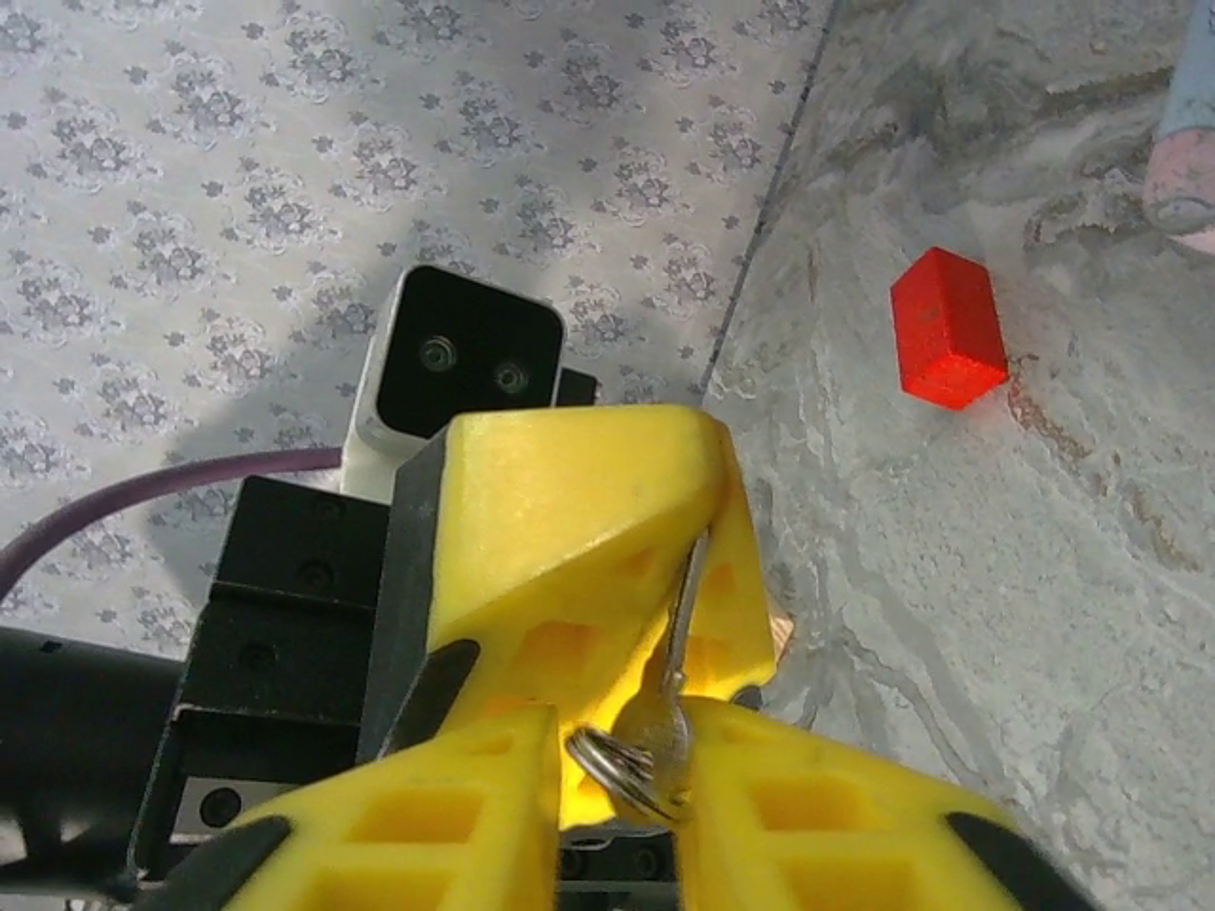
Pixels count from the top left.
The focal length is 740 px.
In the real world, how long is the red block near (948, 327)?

Somewhere around 7.0 cm.

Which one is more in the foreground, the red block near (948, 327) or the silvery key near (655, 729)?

The silvery key, by the look of it.

